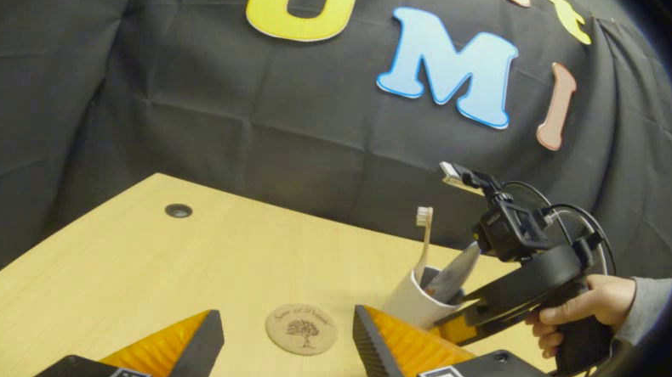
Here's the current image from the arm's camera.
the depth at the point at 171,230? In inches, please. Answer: The point at 171,230 sits about 17.3 in away.
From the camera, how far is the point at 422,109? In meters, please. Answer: I'd estimate 0.742 m.
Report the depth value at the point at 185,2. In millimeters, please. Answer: Approximately 586 mm.
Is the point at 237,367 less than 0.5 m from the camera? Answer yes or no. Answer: Yes.
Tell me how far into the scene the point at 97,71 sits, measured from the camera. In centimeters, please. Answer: About 58.9 cm.
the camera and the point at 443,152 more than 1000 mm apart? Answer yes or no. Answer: No.
